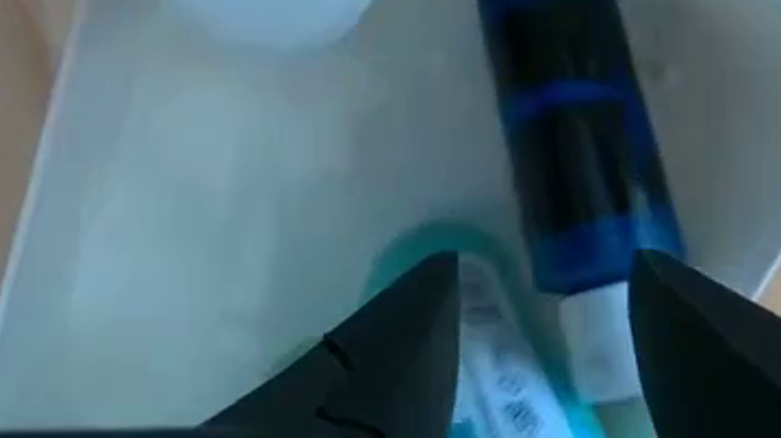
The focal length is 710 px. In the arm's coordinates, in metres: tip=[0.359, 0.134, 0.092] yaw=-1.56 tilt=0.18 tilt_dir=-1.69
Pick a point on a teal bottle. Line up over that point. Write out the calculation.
Teal bottle: pixel (508, 367)
Spot straight below the gripper: (496, 155)
Error right in the picture: about -0.003 m
Error up in the picture: about -0.034 m
Picture right, in the arm's axes = (cos(yaw), sin(yaw)) = (cos(-1.56), sin(-1.56)) = (0.011, -1.000)
Picture up, in the arm's axes = (-sin(yaw), cos(yaw)) = (1.000, 0.011)
Move = error right * picture right + error up * picture up = -0.003 * (0.011, -1.000) + (-0.034) * (1.000, 0.011) = (-0.034, 0.003) m
Target = tip + move = (0.359, 0.134) + (-0.034, 0.003) = (0.325, 0.137) m
Length of the move = sqrt((-0.034)^2 + 0.003^2) = 0.034 m
Lined up before the move (within 0.02 m)? 0.034 >= 0.02, so no
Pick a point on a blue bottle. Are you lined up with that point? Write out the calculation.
Blue bottle: pixel (573, 150)
Spot straight below the gripper: (496, 155)
Error right in the picture: about 0.014 m
Error up in the picture: about 0.005 m
Picture right, in the arm's axes = (cos(yaw), sin(yaw)) = (cos(-1.56), sin(-1.56)) = (0.011, -1.000)
Picture up, in the arm's axes = (-sin(yaw), cos(yaw)) = (1.000, 0.011)
Move = error right * picture right + error up * picture up = 0.014 * (0.011, -1.000) + 0.005 * (1.000, 0.011) = (0.005, -0.014) m
Target = tip + move = (0.359, 0.134) + (0.005, -0.014) = (0.364, 0.120) m
Length of the move = sqrt(0.005^2 + (-0.014)^2) = 0.015 m
Lined up (within 0.02 m)? 0.015 < 0.02, so yes
